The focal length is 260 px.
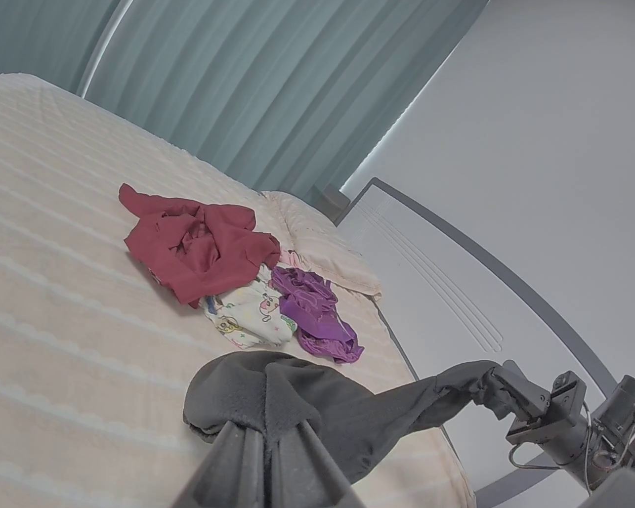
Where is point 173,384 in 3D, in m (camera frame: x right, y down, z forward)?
(-0.178, 0.166, 0.267)

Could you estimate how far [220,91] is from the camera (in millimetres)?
1298

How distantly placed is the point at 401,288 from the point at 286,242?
1.560 feet

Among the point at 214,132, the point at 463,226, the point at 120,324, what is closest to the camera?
the point at 120,324

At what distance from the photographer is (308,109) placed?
59.76 inches

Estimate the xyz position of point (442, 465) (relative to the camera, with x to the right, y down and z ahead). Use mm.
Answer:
(350, 524, 513)

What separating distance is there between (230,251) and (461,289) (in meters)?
0.728

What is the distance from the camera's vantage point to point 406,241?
42.74 inches

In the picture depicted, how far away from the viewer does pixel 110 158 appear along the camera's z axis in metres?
0.596

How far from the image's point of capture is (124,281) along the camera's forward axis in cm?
33.1

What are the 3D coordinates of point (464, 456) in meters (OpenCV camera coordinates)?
(0.419, 0.516, 0.528)

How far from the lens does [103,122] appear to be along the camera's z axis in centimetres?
76.2

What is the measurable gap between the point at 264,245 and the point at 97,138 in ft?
2.386

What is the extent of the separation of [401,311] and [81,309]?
941 mm

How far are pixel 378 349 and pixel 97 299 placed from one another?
771 millimetres

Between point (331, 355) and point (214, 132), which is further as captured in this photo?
point (214, 132)

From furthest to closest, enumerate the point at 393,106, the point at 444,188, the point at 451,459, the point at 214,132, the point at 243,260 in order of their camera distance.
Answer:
1. the point at 393,106
2. the point at 214,132
3. the point at 444,188
4. the point at 451,459
5. the point at 243,260

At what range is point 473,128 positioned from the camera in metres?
1.095

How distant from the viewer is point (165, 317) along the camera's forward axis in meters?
0.339

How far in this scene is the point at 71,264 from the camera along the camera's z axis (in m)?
0.272

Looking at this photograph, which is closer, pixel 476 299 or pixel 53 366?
pixel 53 366

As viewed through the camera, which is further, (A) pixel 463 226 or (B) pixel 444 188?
(B) pixel 444 188

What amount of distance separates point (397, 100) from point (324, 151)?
2.019 feet
